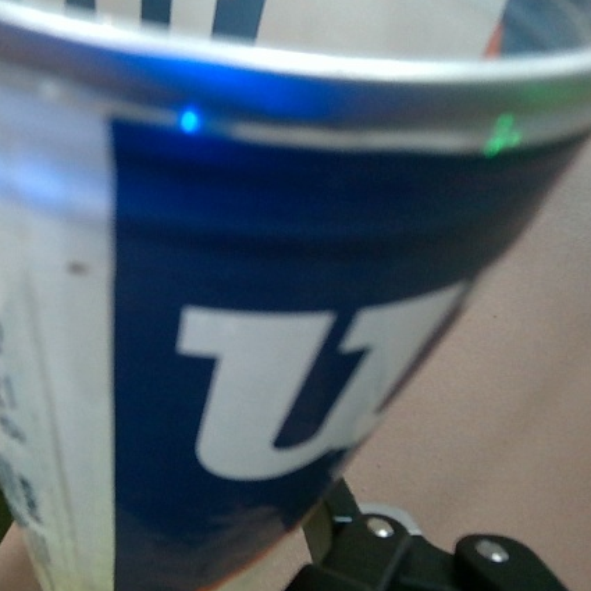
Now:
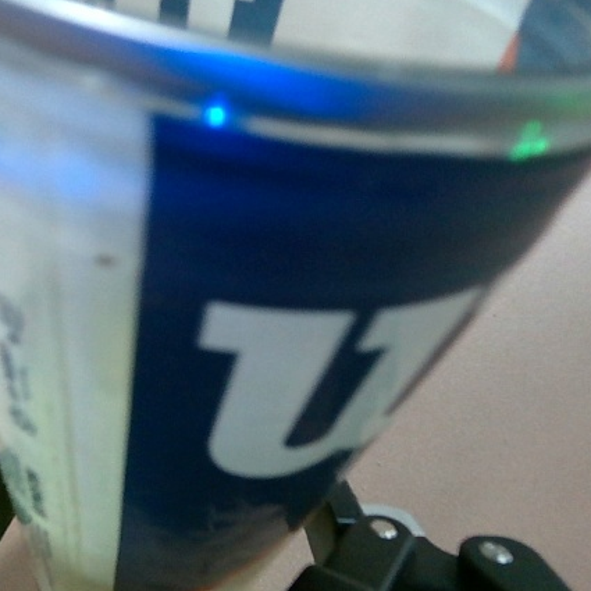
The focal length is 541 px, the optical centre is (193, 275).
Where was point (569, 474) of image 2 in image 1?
[568, 475]
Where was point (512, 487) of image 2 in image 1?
[512, 488]
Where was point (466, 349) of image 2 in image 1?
[466, 350]
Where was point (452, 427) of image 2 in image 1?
[452, 428]
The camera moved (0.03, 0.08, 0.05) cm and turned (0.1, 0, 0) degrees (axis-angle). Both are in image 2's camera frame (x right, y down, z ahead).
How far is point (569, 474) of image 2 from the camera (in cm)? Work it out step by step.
In image 1: (568, 475)
Lens distortion: small
Corrected for the turn = (568, 475) rotated by (-0.1, 0, 0) degrees = (568, 476)
Disparity in y = 476 - 474 = 2 px, too small to triangulate
Estimated depth ≈ 25.0 cm
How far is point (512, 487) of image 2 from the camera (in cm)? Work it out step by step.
In image 1: (512, 488)
Lens distortion: small
Corrected for the turn = (512, 488) rotated by (-0.1, 0, 0) degrees = (512, 489)
Disparity in y = 489 - 487 = 2 px, too small to triangulate
Estimated depth ≈ 24.2 cm
